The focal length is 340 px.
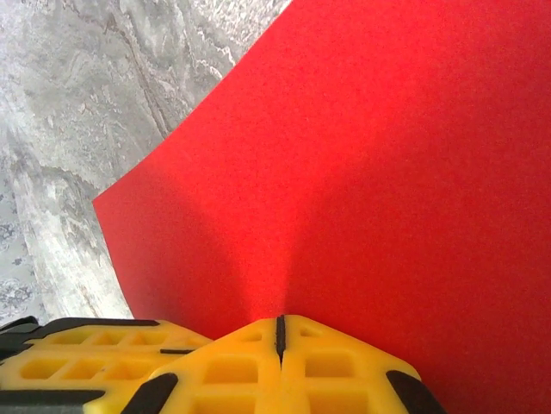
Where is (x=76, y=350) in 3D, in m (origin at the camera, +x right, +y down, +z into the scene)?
(-0.061, 0.043, 0.101)

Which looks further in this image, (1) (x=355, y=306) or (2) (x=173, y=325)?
(2) (x=173, y=325)

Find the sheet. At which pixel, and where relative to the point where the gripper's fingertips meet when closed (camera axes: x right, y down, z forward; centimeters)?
(387, 172), offset (2.2, -4.2, -2.4)

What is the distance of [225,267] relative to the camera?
0.363 ft

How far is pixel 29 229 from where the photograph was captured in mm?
471

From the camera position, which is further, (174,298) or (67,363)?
(174,298)

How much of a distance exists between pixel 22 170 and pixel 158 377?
44.8cm

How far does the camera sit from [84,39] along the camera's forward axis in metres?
0.17

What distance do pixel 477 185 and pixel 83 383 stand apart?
10.0cm

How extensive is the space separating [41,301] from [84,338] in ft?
1.87

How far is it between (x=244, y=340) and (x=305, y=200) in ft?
0.12

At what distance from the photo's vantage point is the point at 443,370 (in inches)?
2.59

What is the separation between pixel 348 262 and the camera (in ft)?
0.25

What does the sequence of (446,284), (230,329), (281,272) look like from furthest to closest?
1. (230,329)
2. (281,272)
3. (446,284)

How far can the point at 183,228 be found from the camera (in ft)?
0.41

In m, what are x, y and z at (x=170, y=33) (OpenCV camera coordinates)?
(-0.037, -0.060, 0.115)

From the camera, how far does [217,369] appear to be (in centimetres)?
7.1

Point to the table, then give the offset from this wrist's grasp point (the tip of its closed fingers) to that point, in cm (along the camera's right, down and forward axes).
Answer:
(103,86), offset (-8.7, -9.6, 7.3)

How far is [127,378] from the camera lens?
93 millimetres
